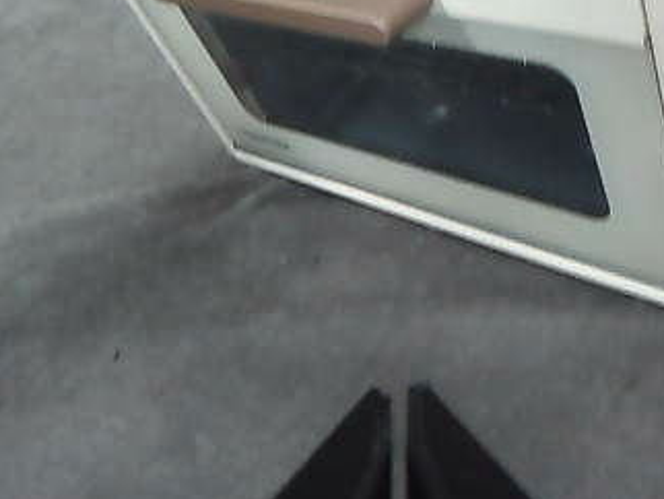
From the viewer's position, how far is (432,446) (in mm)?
104

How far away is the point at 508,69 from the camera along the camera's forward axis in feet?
1.097

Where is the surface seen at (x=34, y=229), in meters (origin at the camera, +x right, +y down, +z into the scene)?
(-0.198, -0.014, 0.637)

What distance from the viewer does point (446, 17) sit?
32.5 cm

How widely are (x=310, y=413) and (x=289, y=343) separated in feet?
0.151

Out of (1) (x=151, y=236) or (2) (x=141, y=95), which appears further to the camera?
(2) (x=141, y=95)

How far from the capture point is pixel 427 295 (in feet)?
1.550

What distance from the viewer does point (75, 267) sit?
596 millimetres

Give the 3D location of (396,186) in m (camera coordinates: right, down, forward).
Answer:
(0.033, -0.032, 0.474)

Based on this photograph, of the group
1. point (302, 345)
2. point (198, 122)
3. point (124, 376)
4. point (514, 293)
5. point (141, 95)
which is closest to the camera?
point (514, 293)

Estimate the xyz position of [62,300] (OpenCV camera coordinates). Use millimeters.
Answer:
(-163, 30, 580)

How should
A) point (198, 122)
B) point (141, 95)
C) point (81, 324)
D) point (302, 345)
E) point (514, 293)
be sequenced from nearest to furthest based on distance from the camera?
point (514, 293)
point (302, 345)
point (81, 324)
point (198, 122)
point (141, 95)

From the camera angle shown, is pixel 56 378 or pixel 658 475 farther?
pixel 56 378

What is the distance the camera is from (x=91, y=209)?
2.061 feet

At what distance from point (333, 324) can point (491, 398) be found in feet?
0.326

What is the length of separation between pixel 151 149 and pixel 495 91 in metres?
0.345

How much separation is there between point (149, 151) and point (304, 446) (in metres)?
0.279

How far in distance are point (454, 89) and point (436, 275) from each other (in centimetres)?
12.9

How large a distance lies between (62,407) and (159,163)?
181mm

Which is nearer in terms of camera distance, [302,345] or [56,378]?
[302,345]

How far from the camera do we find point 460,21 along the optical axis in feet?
1.053

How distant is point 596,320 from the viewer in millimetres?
425

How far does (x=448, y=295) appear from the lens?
0.468 metres
